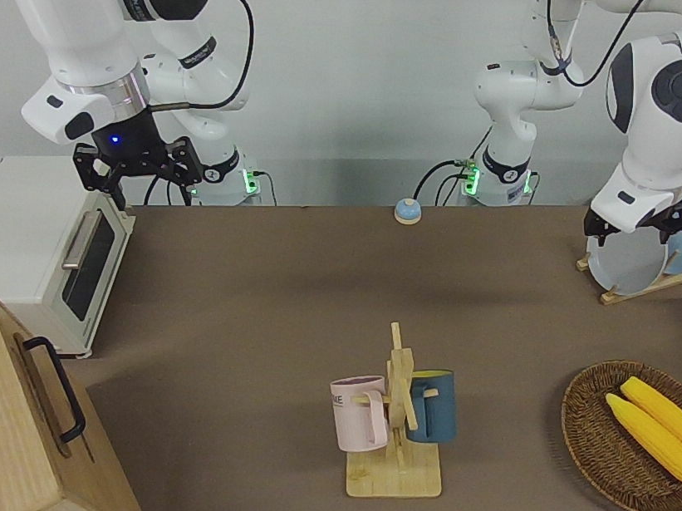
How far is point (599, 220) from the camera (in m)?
0.77
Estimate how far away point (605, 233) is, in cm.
80.6
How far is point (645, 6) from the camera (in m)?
0.72
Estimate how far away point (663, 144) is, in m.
0.57
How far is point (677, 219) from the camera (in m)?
0.78
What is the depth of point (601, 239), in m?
0.83
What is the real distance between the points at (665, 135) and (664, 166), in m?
0.05
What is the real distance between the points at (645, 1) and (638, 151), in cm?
27.8
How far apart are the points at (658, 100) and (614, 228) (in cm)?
27.3
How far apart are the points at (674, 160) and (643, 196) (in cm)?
7.4
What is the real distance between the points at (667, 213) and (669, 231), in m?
0.09
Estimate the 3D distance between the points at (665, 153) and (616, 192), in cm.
9.7
